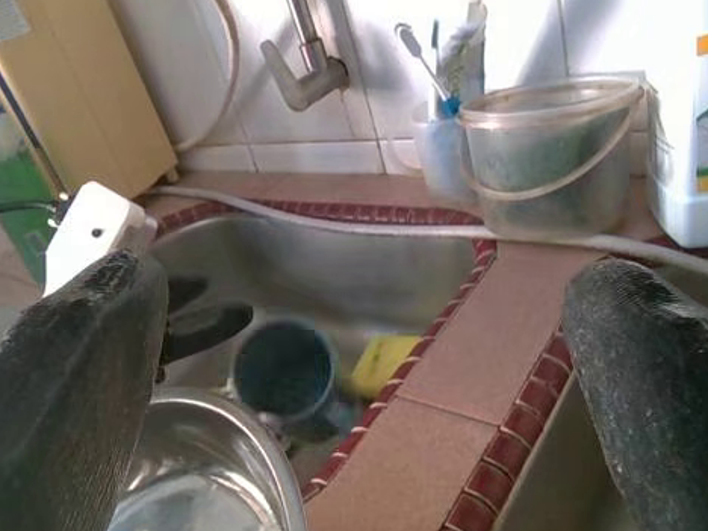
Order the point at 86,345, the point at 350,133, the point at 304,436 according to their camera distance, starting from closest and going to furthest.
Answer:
1. the point at 86,345
2. the point at 304,436
3. the point at 350,133

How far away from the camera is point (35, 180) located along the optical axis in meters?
0.596

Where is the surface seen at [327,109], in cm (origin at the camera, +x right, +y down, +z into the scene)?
(-2.8, -16.3, 62.8)

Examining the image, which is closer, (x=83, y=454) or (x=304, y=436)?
(x=83, y=454)

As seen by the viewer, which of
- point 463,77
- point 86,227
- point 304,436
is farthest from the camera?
point 304,436

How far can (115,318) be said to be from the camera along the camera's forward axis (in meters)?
0.073

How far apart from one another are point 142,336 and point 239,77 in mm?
635

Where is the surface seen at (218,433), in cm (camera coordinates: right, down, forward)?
(-4.8, 5.9, 21.2)

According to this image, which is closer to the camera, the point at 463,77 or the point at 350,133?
the point at 463,77

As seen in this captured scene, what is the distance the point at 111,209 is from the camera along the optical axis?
308 millimetres

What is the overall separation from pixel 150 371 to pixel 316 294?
1.848ft

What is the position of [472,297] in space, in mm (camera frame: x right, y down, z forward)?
(78, 21, 408)

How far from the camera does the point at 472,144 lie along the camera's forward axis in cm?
42.5

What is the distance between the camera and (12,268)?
69.5 cm

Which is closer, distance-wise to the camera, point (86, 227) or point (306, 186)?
point (86, 227)

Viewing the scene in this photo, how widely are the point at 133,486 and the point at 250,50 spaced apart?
52.0cm

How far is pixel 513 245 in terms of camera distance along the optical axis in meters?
0.445

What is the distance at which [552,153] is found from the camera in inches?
15.30

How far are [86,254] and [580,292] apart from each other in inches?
10.69

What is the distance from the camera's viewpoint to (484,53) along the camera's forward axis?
0.458 m

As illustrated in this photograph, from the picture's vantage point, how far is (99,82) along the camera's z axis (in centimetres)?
68.3

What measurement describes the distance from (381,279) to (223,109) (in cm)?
29.0

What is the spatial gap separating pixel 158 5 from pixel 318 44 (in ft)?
0.810
